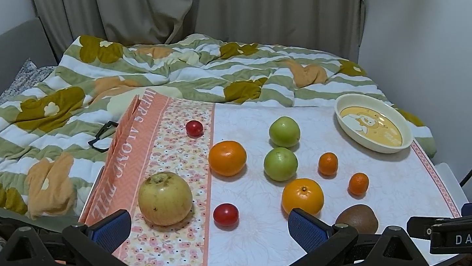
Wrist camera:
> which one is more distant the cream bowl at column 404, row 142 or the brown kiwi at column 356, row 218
cream bowl
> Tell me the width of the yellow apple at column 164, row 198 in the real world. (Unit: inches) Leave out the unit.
2.8
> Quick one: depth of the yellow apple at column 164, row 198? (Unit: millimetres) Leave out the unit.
292
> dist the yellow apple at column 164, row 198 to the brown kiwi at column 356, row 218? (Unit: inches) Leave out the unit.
9.8
